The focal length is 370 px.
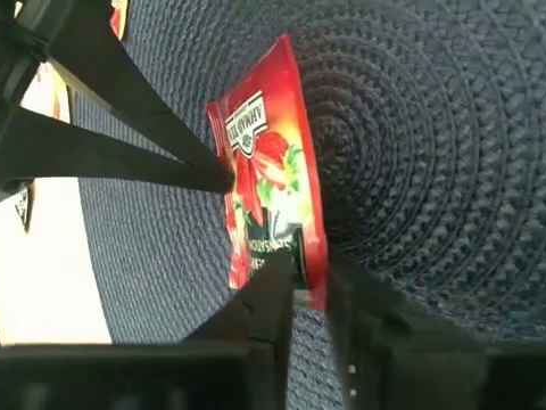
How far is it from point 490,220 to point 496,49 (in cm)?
4.0

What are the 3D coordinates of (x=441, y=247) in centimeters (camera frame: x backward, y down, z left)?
(-9.6, 1.1, -4.5)

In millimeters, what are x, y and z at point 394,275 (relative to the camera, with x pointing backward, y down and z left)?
(-107, 20, -35)

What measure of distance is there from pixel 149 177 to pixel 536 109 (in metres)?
0.122

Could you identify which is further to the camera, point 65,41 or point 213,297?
point 213,297

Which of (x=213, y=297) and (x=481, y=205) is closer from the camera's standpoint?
(x=481, y=205)

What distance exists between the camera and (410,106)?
3.91 inches

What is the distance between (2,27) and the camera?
0.108m

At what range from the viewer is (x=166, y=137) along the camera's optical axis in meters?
0.142

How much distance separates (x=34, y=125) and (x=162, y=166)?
43mm

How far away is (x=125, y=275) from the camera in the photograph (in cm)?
22.3

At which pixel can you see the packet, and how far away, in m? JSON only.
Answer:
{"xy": [269, 194], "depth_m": 0.123}

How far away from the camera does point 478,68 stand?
3.43 inches

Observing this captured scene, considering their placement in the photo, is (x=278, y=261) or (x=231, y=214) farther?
(x=231, y=214)

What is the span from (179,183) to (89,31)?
60 millimetres

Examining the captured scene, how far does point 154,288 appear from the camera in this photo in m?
0.202

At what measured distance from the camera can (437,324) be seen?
0.202 feet

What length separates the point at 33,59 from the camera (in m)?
0.117
